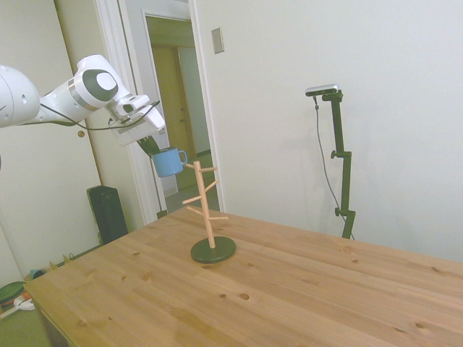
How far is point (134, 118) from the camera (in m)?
0.82
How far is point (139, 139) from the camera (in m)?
0.88
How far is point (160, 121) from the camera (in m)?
0.82
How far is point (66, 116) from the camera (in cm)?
73.7
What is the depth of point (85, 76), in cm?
69.2
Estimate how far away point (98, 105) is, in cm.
72.9
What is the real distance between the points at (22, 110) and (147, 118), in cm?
31.9
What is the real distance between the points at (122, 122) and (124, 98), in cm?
7.0
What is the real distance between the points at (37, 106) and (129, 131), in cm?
32.8
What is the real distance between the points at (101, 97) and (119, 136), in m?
0.20
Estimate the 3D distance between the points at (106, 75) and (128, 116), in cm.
12.6
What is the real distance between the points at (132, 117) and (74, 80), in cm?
16.8
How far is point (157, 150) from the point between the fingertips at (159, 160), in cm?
3.5
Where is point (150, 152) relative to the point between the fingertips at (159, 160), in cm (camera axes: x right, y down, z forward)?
-2.2, -2.4, -2.0
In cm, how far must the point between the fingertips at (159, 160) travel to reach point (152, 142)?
6.5
